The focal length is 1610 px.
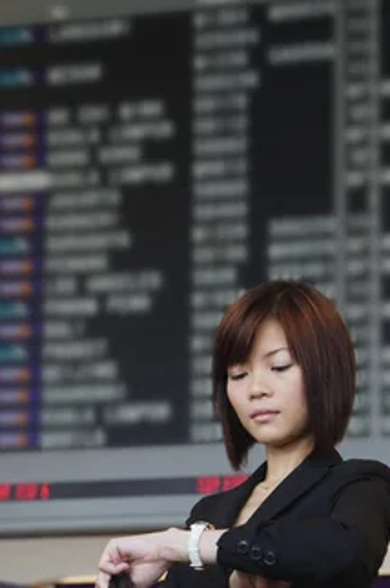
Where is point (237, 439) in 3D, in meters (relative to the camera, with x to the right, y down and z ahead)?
(0.05, 0.19, 2.05)

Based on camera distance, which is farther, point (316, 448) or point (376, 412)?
point (376, 412)

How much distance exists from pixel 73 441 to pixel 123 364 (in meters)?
0.25

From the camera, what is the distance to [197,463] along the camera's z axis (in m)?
4.24

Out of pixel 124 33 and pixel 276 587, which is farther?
pixel 124 33

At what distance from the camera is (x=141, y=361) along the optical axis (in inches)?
171

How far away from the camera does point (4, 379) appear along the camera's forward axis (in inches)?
176

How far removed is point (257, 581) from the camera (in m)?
1.78

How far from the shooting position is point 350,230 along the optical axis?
14.1ft

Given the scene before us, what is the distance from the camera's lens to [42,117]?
4.69 m

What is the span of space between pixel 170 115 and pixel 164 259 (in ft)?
1.40

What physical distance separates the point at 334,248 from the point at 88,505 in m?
0.95

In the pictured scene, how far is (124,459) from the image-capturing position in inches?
169

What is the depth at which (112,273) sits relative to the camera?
4.45 meters

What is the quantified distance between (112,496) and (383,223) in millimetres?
1027

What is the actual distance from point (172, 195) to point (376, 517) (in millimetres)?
2709

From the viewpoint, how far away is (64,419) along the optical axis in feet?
14.4

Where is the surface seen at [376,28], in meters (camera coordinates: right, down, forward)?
(0.50, -0.73, 4.45)

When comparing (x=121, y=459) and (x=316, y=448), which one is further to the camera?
(x=121, y=459)

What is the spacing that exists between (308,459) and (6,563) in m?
2.69

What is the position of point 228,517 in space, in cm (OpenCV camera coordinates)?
(4, 28, 198)
